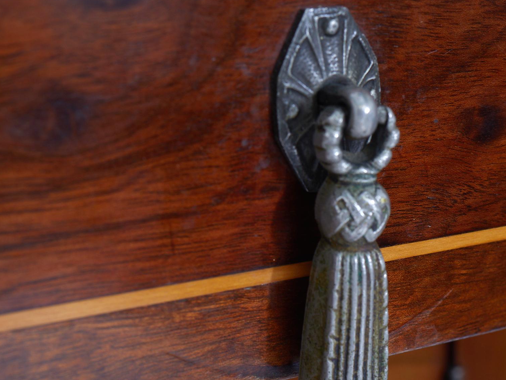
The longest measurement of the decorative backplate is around 3.4 cm.
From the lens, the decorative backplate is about 22.4 cm away.
